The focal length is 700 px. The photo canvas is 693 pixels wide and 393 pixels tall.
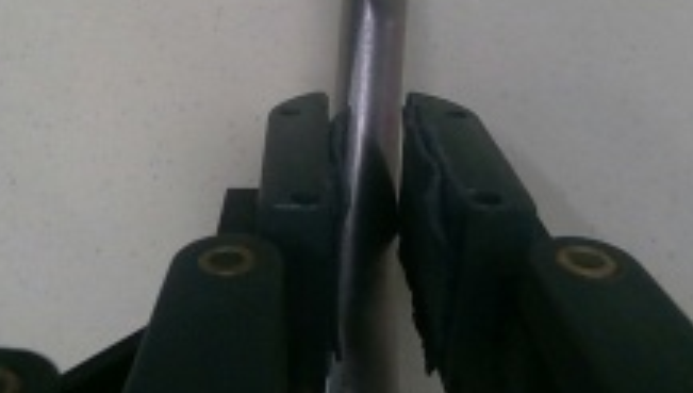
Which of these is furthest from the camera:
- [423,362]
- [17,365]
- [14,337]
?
[14,337]

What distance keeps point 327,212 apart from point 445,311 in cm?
1.7

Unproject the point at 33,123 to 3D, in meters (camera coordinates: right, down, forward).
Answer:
(-0.057, -0.013, 0.122)

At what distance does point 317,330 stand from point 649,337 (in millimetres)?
35

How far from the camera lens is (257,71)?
12.3cm

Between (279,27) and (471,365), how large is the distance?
0.071m

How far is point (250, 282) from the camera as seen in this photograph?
0.069 metres

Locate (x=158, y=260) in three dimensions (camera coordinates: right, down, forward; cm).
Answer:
(-3.2, 1.1, 11.9)

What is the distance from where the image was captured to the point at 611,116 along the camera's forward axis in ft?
0.394

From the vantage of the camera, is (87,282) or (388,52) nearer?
(388,52)

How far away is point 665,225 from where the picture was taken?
11.8 centimetres

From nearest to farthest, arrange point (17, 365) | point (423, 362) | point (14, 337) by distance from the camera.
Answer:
point (17, 365)
point (423, 362)
point (14, 337)

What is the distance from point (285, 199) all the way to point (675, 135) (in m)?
0.076

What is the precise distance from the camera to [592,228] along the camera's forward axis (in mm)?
118

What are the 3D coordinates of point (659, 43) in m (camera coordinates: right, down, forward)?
(0.054, -0.027, 0.122)

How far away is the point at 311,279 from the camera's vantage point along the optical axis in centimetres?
7.9

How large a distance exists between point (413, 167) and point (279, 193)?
21 mm

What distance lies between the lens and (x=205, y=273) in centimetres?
7.0

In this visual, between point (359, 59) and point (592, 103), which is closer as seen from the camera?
point (359, 59)

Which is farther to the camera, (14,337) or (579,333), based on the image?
(14,337)

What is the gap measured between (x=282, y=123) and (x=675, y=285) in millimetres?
70

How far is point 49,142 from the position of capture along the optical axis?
12.2cm

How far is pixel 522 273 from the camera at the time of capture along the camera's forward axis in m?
0.074
